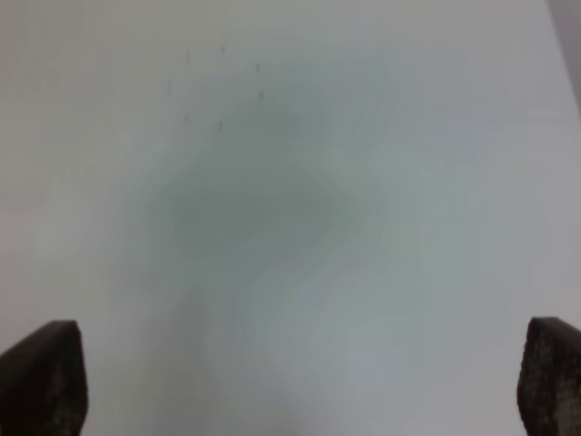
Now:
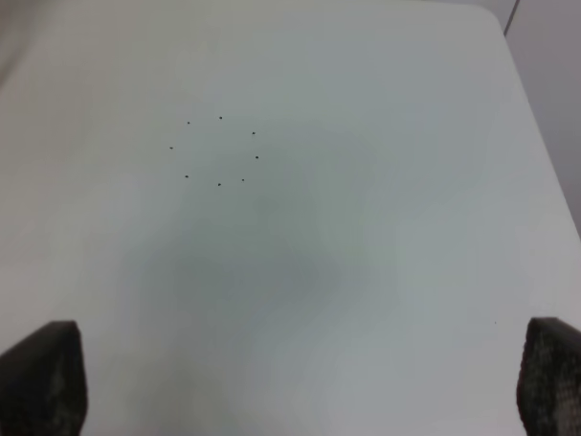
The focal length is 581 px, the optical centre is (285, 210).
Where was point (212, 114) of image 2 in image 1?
[212, 44]
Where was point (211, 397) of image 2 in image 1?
[213, 348]
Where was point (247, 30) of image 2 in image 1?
out of view
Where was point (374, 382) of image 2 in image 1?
[381, 334]
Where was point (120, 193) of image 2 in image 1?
[115, 132]
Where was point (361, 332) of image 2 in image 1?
[368, 282]
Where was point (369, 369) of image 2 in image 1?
[376, 320]
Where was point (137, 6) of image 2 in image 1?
out of view
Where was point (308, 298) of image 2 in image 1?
[314, 246]
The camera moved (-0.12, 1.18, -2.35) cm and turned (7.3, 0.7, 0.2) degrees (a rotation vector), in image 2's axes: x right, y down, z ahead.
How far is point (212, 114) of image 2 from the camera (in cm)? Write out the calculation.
Match in image 1: (212, 44)
Lens distortion: small
With the camera's turn undone = (212, 44) rotated by (-7.3, -0.7, -0.2) degrees = (206, 122)
Parallax in y = 122 - 114 = 8 px, too small to triangulate
Estimated depth ~ 52.6 cm
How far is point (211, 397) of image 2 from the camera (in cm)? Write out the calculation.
Match in image 1: (213, 348)
Lens distortion: small
With the camera's turn undone = (213, 348) rotated by (-7.3, -0.7, -0.2) degrees = (203, 430)
Parallax in y = 430 - 397 = 33 px
Pixels from centre = 430 - 210 = 220 px
Depth = (focal length * move down - pixels from centre * move ahead) / parallax = (581 * 1.18 - 220 * (-2.35)) / 33 = (685.58 - (-517)) / 33 = 1202.58 / 33 = 36.4 cm
